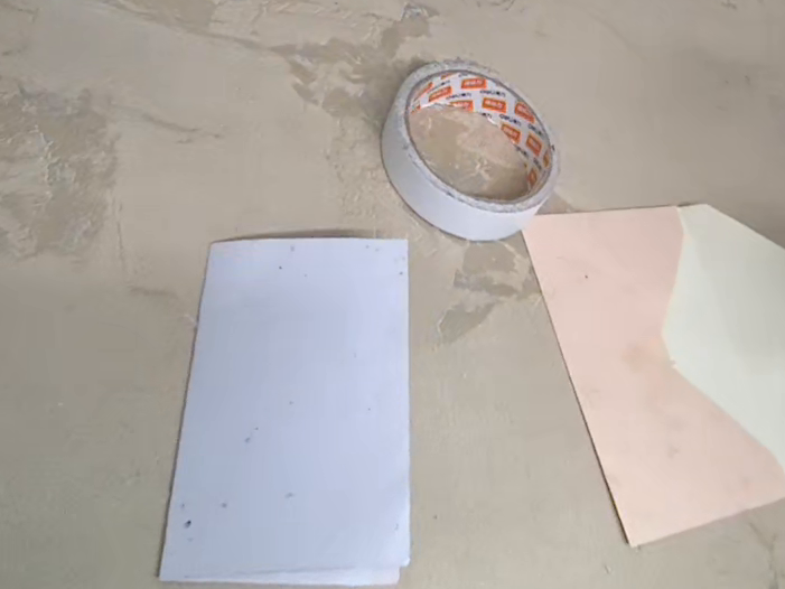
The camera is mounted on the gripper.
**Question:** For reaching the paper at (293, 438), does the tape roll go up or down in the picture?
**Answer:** down

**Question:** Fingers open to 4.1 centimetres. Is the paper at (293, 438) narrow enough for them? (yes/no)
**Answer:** no

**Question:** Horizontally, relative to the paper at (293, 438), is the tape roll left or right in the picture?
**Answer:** right

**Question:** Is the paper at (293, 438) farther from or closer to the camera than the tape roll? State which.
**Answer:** closer

